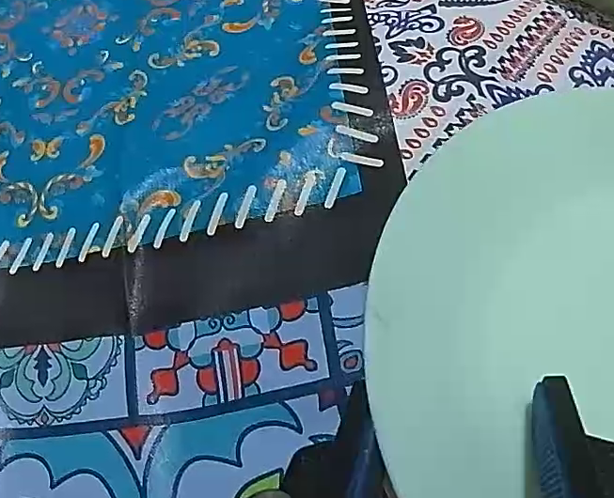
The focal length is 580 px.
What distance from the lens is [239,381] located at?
0.544ft

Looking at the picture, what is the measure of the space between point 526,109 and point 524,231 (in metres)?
0.034

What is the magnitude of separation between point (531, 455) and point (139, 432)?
11.2 centimetres

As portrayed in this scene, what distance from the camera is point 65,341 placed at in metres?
0.178

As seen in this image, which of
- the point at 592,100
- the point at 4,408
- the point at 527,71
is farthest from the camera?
the point at 527,71

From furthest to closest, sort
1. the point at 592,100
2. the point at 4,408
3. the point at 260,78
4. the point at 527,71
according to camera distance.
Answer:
the point at 260,78 → the point at 527,71 → the point at 4,408 → the point at 592,100

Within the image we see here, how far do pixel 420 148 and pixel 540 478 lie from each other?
11.5 centimetres

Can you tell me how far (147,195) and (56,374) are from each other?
68 millimetres

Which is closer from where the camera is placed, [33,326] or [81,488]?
[81,488]

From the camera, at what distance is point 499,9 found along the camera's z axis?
205 mm

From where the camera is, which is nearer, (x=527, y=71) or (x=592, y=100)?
(x=592, y=100)

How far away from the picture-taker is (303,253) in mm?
179

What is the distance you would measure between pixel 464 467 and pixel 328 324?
7.1 centimetres

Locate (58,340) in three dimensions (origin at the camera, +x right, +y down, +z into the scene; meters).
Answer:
(-0.084, 0.029, 0.178)

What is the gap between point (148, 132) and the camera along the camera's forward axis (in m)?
0.210

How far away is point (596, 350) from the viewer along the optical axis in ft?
0.403

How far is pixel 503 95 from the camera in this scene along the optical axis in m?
0.186

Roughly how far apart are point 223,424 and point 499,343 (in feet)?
0.275

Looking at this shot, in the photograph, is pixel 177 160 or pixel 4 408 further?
pixel 177 160

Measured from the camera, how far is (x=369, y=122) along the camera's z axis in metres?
0.191

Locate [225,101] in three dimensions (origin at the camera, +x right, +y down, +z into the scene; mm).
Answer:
(-33, -55, 214)

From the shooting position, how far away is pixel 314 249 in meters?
0.178

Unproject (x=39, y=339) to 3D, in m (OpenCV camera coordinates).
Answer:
(-0.092, 0.029, 0.178)
